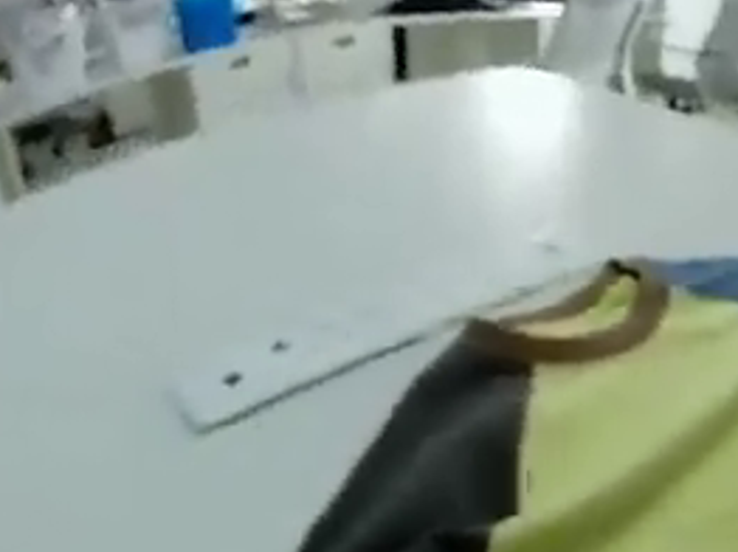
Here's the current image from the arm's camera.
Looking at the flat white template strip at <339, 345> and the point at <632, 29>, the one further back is the point at <632, 29>.
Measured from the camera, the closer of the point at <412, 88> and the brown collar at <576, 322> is the brown collar at <576, 322>.
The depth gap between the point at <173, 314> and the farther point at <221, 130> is 42 centimetres.
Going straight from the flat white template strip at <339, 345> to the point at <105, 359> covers 15 centimetres.
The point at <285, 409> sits 29 centimetres from the camera.
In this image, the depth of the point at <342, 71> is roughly 225 centimetres.
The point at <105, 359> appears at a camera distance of 35 centimetres.
